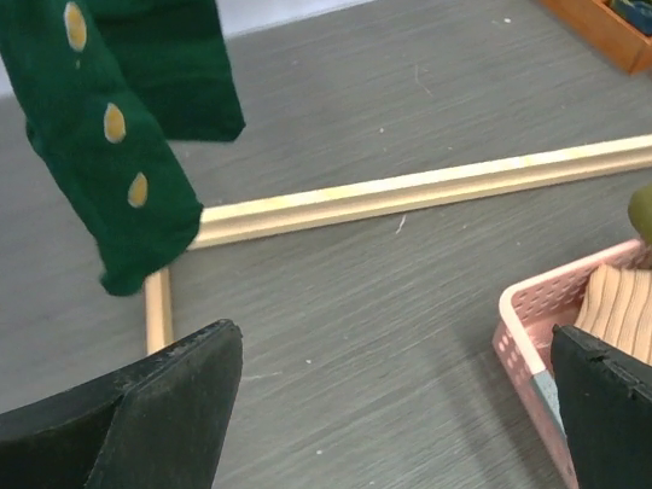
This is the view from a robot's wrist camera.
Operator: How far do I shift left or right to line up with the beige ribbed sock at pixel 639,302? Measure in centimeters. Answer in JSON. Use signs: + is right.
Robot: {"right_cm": 17.6}
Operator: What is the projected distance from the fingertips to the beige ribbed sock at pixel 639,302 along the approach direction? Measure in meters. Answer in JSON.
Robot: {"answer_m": 0.142}
